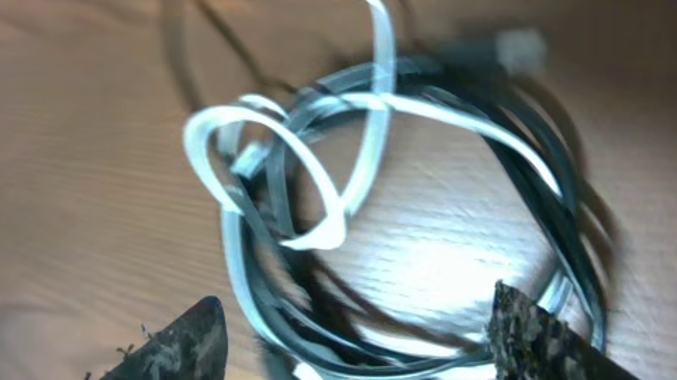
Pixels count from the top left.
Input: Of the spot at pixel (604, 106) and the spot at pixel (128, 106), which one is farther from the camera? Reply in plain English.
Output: Farther: the spot at pixel (128, 106)
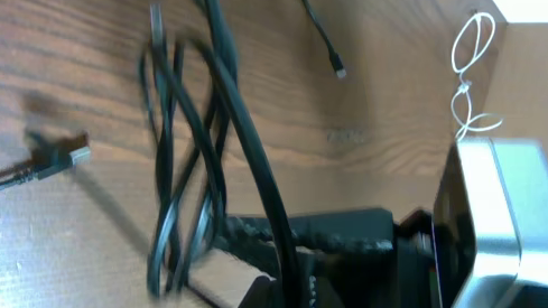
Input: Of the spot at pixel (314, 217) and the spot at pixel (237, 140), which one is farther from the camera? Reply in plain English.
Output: Farther: the spot at pixel (237, 140)
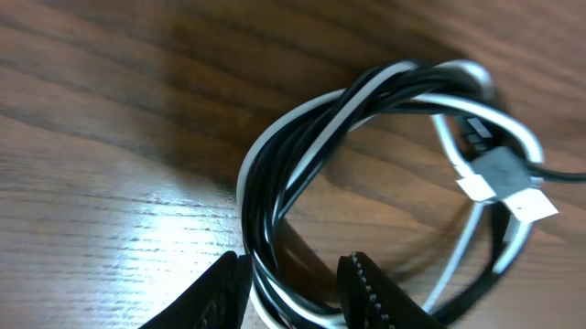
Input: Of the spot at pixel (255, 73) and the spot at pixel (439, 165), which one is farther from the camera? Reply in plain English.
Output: Farther: the spot at pixel (439, 165)
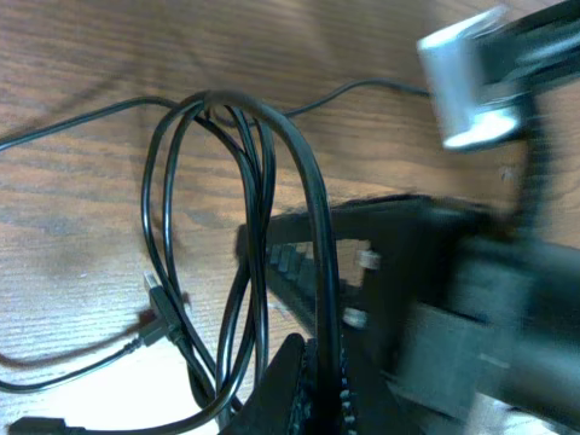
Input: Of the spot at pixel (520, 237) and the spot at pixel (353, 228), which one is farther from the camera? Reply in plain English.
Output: Farther: the spot at pixel (353, 228)
